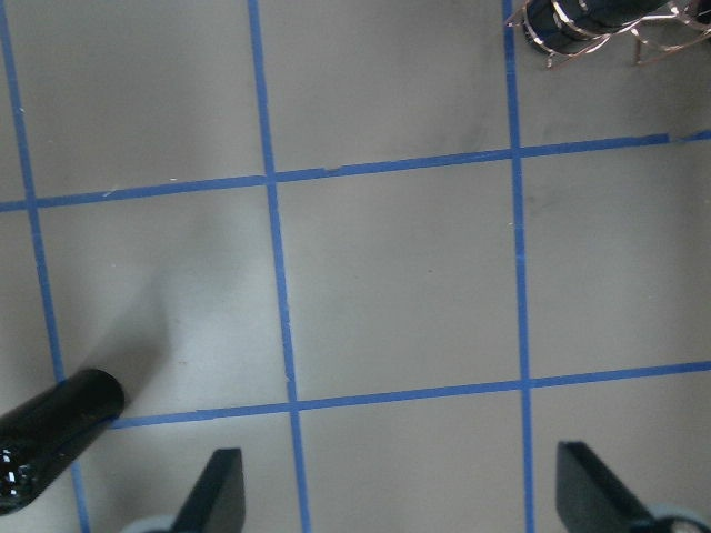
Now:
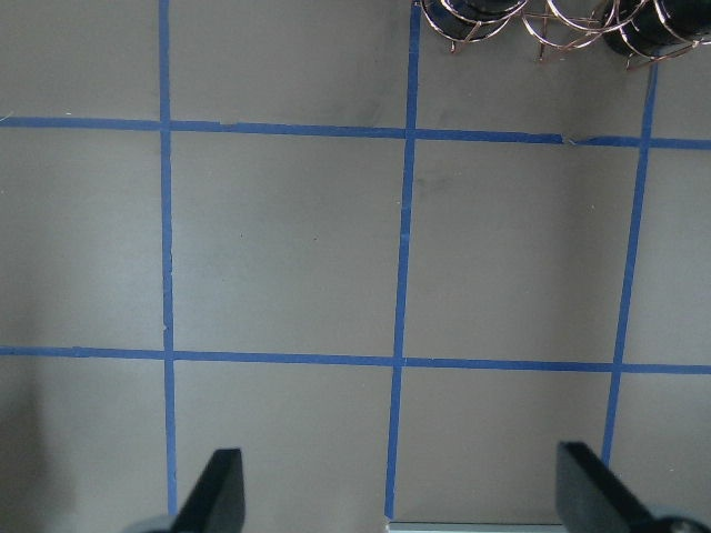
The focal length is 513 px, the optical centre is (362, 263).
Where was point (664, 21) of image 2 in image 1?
out of view
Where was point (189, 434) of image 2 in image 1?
[322, 484]
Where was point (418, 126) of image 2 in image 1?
[522, 144]
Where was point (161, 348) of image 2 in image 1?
[285, 400]
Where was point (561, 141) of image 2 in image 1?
[668, 140]
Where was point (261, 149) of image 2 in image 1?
[367, 188]
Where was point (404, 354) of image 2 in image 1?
[532, 376]
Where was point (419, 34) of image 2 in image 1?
[514, 55]
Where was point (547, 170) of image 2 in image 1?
[657, 172]
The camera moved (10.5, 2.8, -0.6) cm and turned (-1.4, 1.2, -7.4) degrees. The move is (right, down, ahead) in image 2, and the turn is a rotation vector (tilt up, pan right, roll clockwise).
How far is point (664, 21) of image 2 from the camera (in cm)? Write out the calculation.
In image 1: out of view, so can't triangulate
Depth ≈ 39.5 cm
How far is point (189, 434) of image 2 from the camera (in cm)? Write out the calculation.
In image 1: (322, 484)
Lens distortion: small
Corrected for the turn = (322, 484) rotated by (1.4, -1.2, 7.4) degrees = (285, 462)
Shift in x = 285 - 189 = 96 px
Pixels from centre = 285 - 362 = -77 px
Depth = (focal length * move right - pixels from centre * move ahead) / shift = (513 * 10.5 - (-77) * (-0.6)) / 96 = (5386.5 - 46.2) / 96 = 5340.3 / 96 = 55.6 cm
